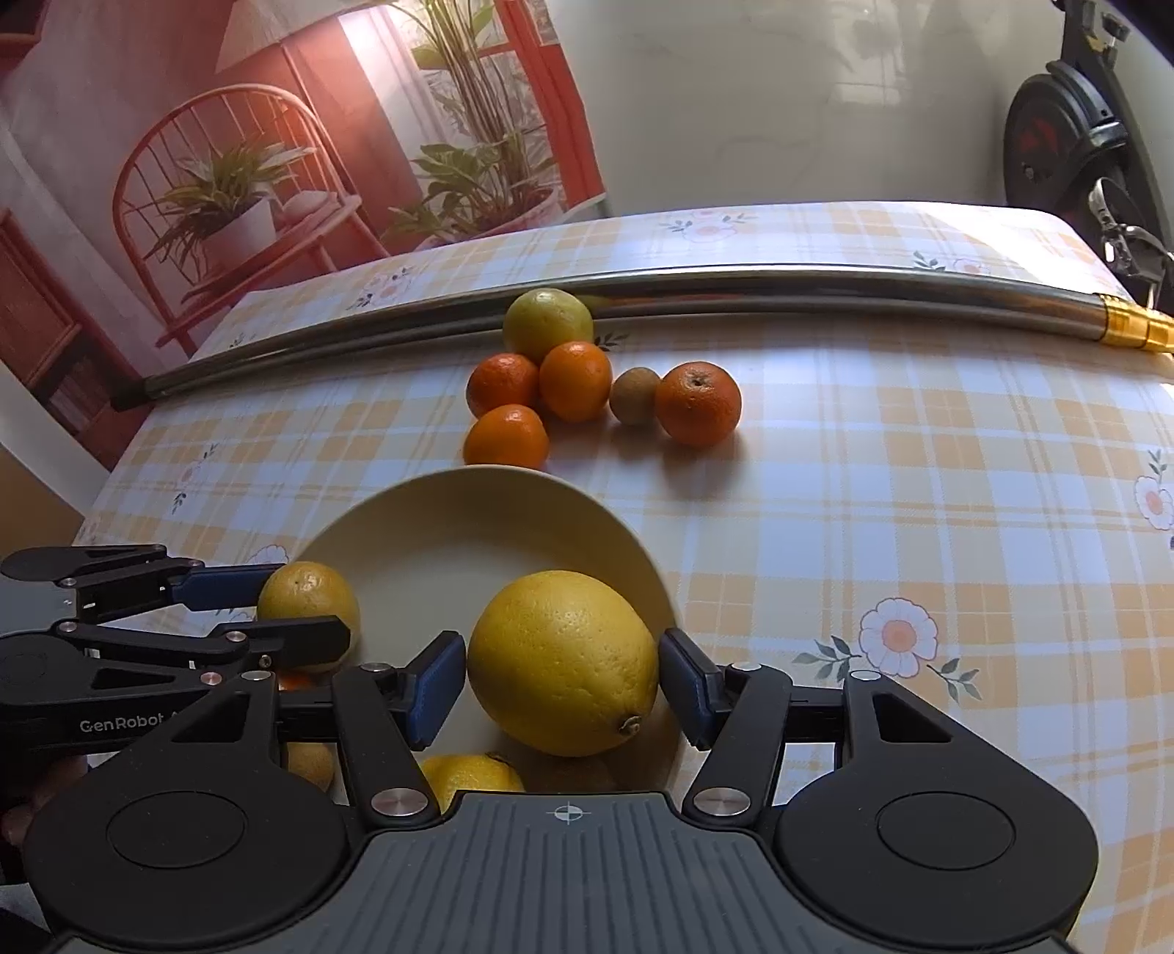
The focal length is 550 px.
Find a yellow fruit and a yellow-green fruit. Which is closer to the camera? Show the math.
Yellow fruit: pixel (560, 654), depth ≈ 11.9 cm
Yellow-green fruit: pixel (544, 319), depth ≈ 26.1 cm
Depths: 11.9 < 26.1
Closer to the camera: yellow fruit
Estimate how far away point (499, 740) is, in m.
0.182
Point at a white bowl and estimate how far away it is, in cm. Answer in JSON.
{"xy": [425, 551], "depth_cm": 23.9}
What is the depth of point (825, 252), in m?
0.293
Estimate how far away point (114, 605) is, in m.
0.162
